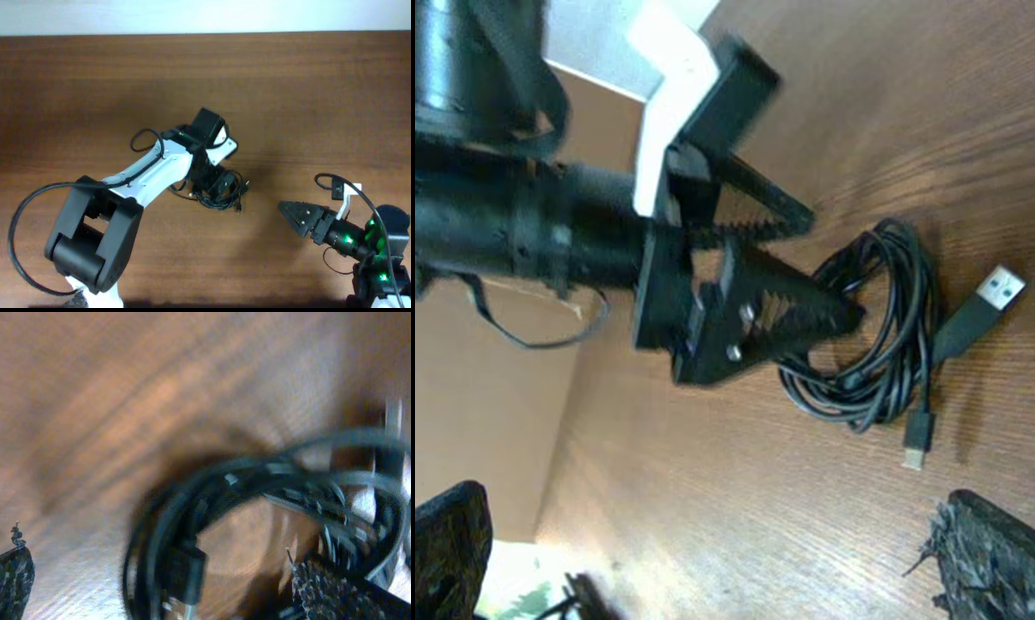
distance camera to the coil @ (258, 487): 4.0 inches
lateral correction for the coil @ (258, 487): Right
up/down move to align with the coil @ (258, 487) (tool frame): Up by 0.8 inches
